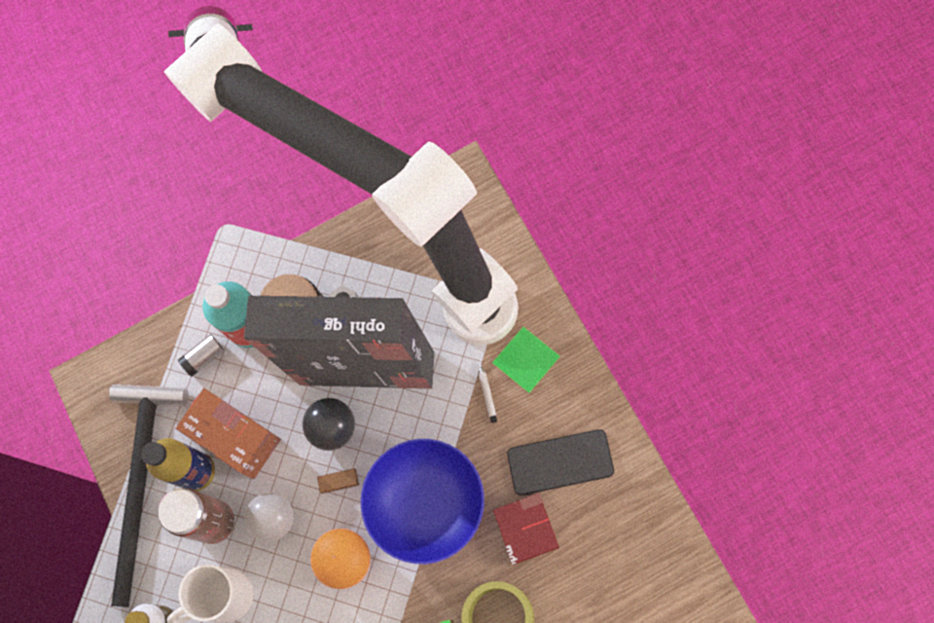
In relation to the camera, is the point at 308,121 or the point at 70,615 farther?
the point at 70,615

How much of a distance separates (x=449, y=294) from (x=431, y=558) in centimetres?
35.7

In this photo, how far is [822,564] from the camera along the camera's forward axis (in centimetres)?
246.5

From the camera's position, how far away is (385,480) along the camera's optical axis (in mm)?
1715

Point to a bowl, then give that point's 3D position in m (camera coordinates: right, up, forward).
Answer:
(422, 501), at (-0.062, -0.266, 1.720)

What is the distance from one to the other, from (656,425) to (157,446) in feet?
4.127

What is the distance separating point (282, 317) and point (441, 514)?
0.391 metres

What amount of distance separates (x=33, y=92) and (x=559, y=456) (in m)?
1.840

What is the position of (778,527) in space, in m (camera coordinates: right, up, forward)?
(0.632, -0.437, 2.492)

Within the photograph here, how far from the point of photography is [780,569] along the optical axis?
247.0 centimetres

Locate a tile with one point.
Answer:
(525, 359)

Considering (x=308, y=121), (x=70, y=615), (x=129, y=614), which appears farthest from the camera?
(x=70, y=615)

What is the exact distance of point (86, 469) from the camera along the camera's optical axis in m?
2.682

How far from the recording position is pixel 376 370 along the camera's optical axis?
65.22 inches

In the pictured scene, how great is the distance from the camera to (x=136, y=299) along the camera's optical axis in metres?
2.773

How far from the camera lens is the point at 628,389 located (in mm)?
2598

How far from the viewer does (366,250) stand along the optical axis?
1.831 m

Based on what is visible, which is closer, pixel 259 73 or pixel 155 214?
pixel 259 73

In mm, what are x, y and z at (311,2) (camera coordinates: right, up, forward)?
(-368, 733, 2921)
